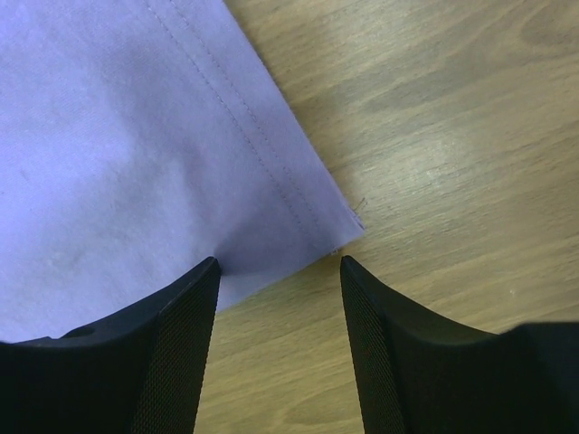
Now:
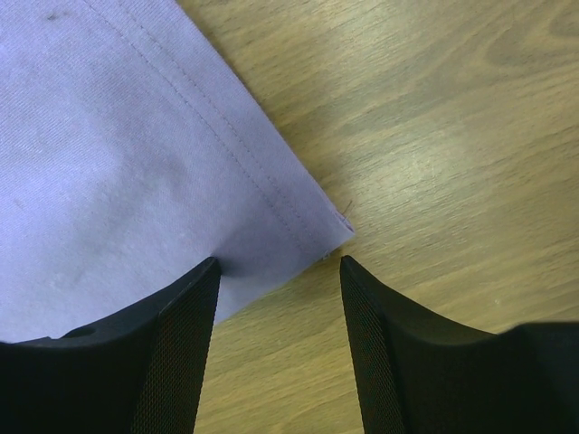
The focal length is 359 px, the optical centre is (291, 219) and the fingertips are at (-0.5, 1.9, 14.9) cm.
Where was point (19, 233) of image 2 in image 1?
[22, 206]
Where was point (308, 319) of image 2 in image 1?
[320, 303]
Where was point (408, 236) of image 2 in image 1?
[427, 221]
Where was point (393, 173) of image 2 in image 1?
[415, 154]
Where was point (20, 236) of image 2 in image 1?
[23, 209]
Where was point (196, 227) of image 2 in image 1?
[206, 213]
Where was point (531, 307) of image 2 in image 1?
[546, 299]
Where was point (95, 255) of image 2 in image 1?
[97, 237]
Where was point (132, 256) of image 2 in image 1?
[137, 239]
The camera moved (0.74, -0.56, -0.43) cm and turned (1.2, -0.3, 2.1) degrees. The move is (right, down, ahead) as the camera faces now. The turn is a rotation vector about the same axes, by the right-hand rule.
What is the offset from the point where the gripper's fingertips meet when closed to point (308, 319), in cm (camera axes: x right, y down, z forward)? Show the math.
Same point in image 1: (320, 303)
Lens distortion: small
Without the rotation = (320, 303) rotated by (-1.2, 0.3, -2.1) degrees = (325, 310)
Disparity in x = 325 - 308 = 17 px
Pixels from centre = 325 - 291 = 34 px
Depth = (focal length * move right - pixels from centre * move ahead) / disparity = (359 * 0.74 - 34 * (-0.43)) / 17 = (265.66 - (-14.62)) / 17 = 280.28 / 17 = 16.5 cm
Right of the camera = (x - centre x) * depth / focal length = (308 - 291) * 16.5 / 359 = 0.8 cm
Down from the camera = (y - centre y) * depth / focal length = (319 - 219) * 16.5 / 359 = 4.6 cm
From the fingertips = (right, down, depth) - fingertips = (0.8, 4.6, 16.5) - (-0.5, 1.9, 14.9) = (1.3, 2.7, 1.6) cm
Would closing now pinch that exact spot? no
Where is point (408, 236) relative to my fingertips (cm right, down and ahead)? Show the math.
Same point in image 1: (427, 221)
Lens distortion: small
Without the rotation = (427, 221) rotated by (-1.2, 0.3, -2.1) degrees = (429, 223)
Disparity in x = 429 - 408 = 21 px
Pixels from centre = 429 - 291 = 138 px
Depth = (focal length * move right - pixels from centre * move ahead) / disparity = (359 * 0.74 - 138 * (-0.43)) / 21 = (265.66 - (-59.34)) / 21 = 325 / 21 = 15.5 cm
Right of the camera = (x - centre x) * depth / focal length = (408 - 291) * 15.5 / 359 = 5.1 cm
Down from the camera = (y - centre y) * depth / focal length = (236 - 219) * 15.5 / 359 = 0.7 cm
From the fingertips = (right, down, depth) - fingertips = (5.1, 0.7, 15.5) - (-0.5, 1.9, 14.9) = (5.6, -1.2, 0.6) cm
Would closing now pinch that exact spot? no
